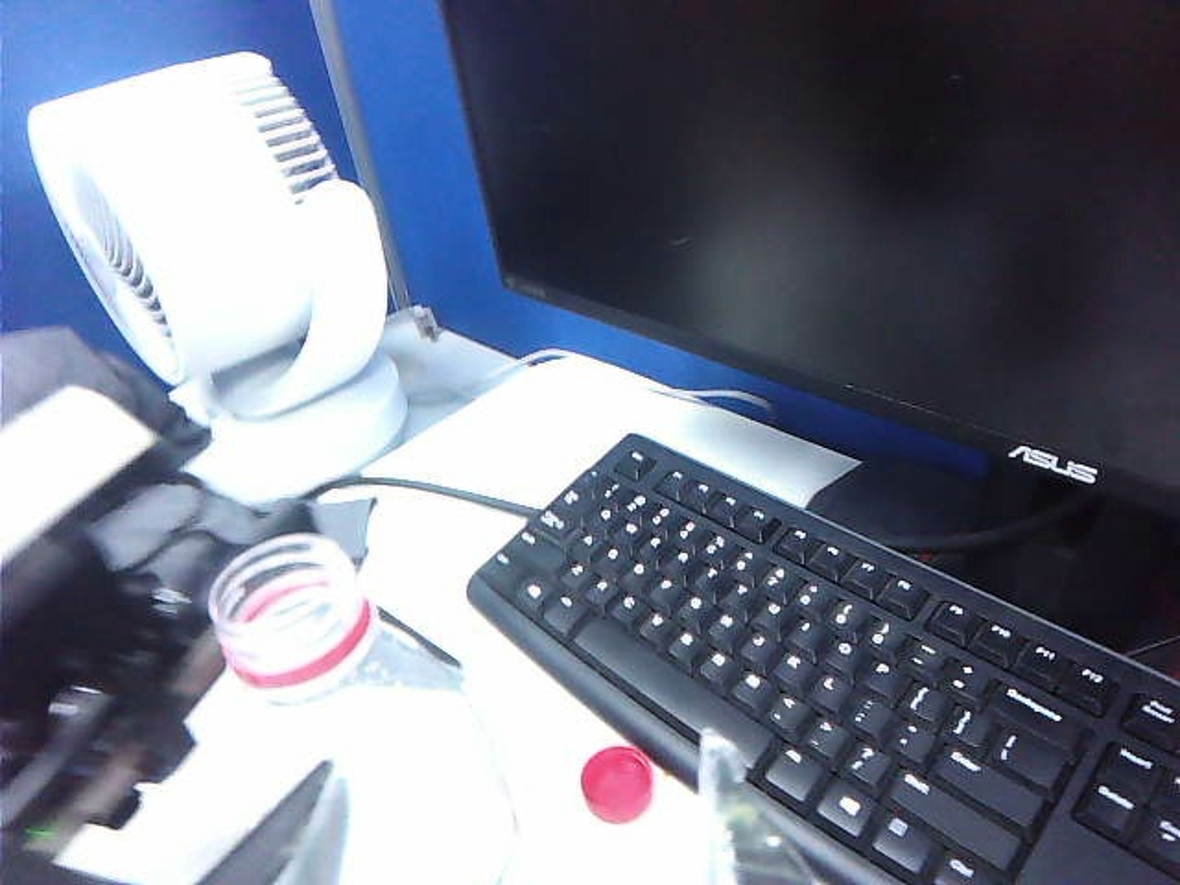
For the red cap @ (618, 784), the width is 3.2 cm.
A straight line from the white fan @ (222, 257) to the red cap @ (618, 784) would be 39.7 cm long.
